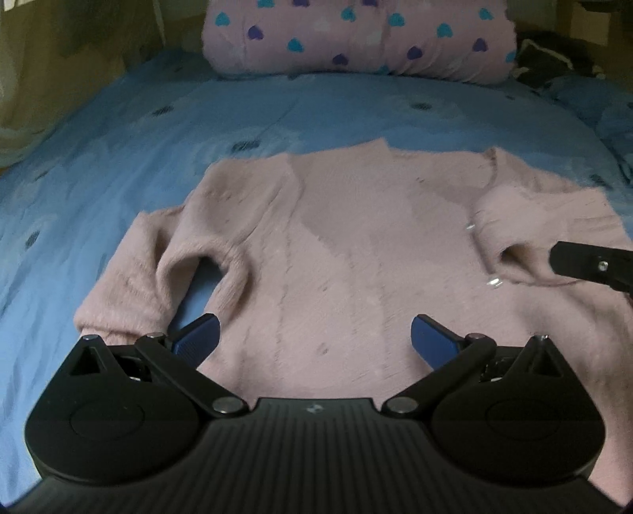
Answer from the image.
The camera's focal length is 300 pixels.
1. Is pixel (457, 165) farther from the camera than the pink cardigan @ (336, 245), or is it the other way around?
Pixel (457, 165).
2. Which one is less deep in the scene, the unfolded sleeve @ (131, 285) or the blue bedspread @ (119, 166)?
The unfolded sleeve.
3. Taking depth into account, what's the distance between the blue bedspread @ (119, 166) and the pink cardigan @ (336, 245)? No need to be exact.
0.42 m.
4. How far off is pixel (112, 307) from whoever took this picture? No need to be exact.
0.17 m.
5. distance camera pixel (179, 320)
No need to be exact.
0.21 m.
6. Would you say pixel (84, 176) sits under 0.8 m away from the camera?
Yes.
